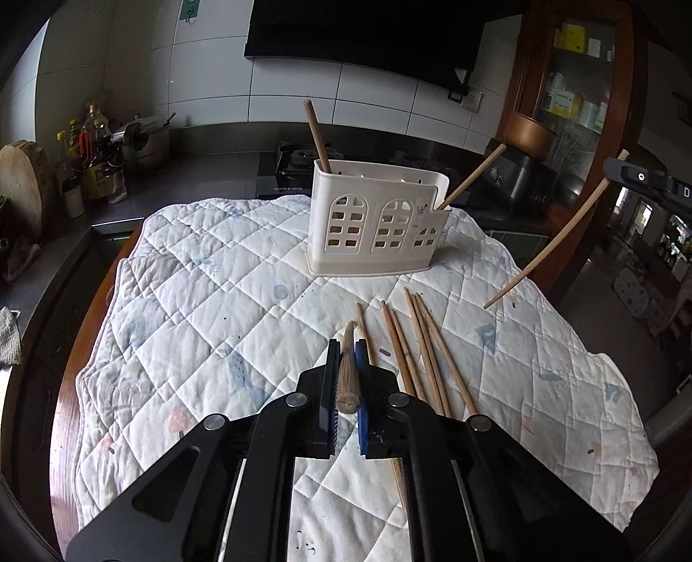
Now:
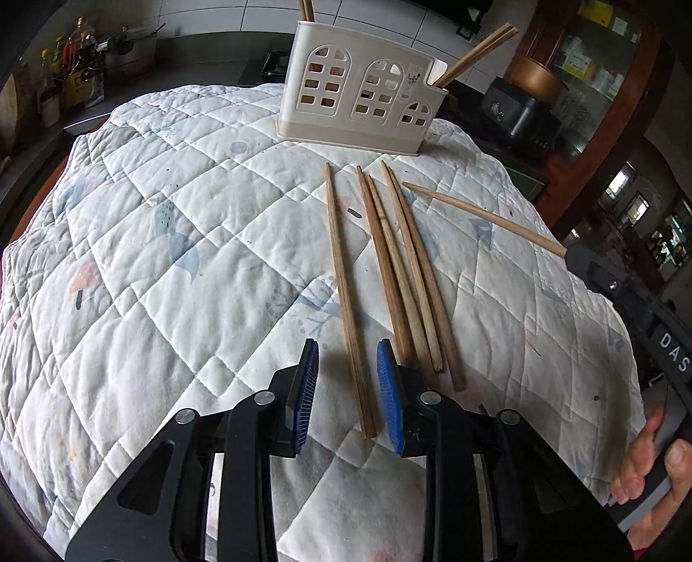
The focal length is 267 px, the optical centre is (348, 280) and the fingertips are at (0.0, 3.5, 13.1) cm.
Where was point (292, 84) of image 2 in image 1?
[319, 230]
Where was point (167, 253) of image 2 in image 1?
[251, 404]
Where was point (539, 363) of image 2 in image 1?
[533, 440]
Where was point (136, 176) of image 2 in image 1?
[195, 321]
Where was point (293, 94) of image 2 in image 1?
[320, 238]
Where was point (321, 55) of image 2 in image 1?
[342, 204]
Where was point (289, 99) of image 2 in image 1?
[318, 242]
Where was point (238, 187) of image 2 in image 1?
[291, 340]
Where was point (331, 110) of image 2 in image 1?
[354, 249]
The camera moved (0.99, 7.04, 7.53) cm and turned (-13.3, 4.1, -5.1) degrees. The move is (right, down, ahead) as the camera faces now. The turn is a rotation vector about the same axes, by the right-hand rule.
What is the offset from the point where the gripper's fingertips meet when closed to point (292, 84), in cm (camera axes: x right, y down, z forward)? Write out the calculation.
In image 1: (319, 230)
Lens distortion: too large to triangulate
Depth ≈ 22.2 cm
Right of the camera ≈ -5.9 cm
Down from the camera ≈ -20.6 cm
Offset = (right, down, depth) − fingertips = (-5.9, -20.6, 22.2) − (0.0, 3.5, 13.1) = (-5.9, -24.1, 9.1) cm
Would the fingertips close on that exact spot? no
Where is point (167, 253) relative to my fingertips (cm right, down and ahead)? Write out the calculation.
In image 1: (251, 404)
Lens distortion: too large to triangulate
Depth ≈ 14.8 cm
Right of the camera ≈ -12.2 cm
Down from the camera ≈ -1.8 cm
Offset = (right, down, depth) − fingertips = (-12.2, -1.8, 14.8) − (0.0, 3.5, 13.1) = (-12.2, -5.3, 1.7) cm
Would the fingertips close on that exact spot? no
